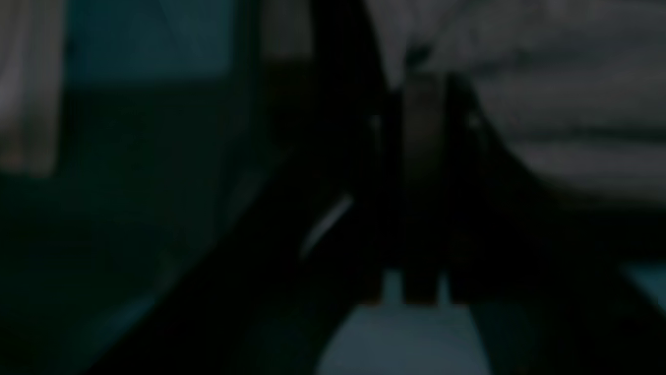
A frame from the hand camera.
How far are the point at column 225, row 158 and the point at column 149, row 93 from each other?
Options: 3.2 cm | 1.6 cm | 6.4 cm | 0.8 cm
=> 3.2 cm
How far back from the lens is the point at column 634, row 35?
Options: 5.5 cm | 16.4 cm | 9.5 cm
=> 16.4 cm
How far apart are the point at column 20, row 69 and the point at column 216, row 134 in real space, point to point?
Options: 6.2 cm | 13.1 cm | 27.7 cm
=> 6.2 cm
